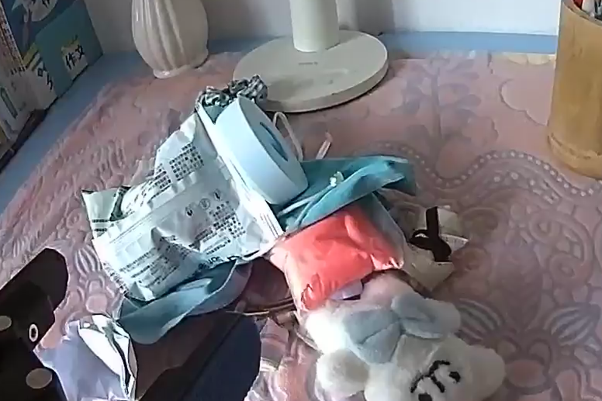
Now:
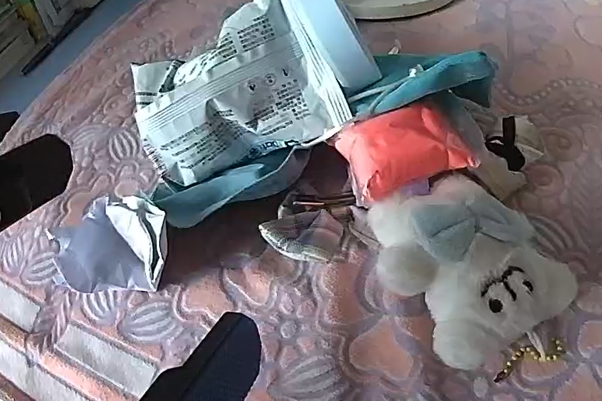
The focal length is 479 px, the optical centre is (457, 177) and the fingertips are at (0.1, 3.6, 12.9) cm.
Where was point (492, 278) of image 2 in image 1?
[419, 375]
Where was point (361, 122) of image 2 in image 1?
[290, 236]
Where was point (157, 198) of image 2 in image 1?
[123, 315]
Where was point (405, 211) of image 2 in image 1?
[336, 320]
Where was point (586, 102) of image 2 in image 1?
[512, 175]
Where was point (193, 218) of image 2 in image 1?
[155, 334]
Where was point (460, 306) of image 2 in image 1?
out of view
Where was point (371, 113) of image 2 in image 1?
[299, 226]
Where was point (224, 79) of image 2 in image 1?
[163, 208]
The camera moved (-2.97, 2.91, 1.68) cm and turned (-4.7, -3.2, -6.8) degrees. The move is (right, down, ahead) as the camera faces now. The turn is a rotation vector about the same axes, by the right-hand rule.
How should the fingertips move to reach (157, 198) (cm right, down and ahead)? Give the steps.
Match in image 1: (123, 315)
Lens distortion: too large to triangulate
Depth by eye ≈ 24.4 cm
Right of the camera ≈ -17.9 cm
Down from the camera ≈ 1.3 cm
Offset = (right, down, depth) − fingertips = (-17.9, 1.3, 24.4) − (0.1, 3.6, 12.9) = (-18.0, -2.3, 11.5) cm
Is that point where the fingertips would close? no
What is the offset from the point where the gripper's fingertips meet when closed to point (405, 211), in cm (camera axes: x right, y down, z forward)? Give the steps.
Match in image 1: (336, 320)
Lens distortion: too large to triangulate
Depth by eye ≈ 21.3 cm
Right of the camera = (x − centre x) × depth ÷ focal length = (405 − 457) × 21.3 ÷ 479 = -2.3 cm
Down from the camera = (y − centre y) × depth ÷ focal length = (211 − 177) × 21.3 ÷ 479 = 1.5 cm
Offset = (right, down, depth) − fingertips = (-2.3, 1.5, 21.3) − (0.1, 3.6, 12.9) = (-2.4, -2.1, 8.4) cm
Is that point where the fingertips would close? no
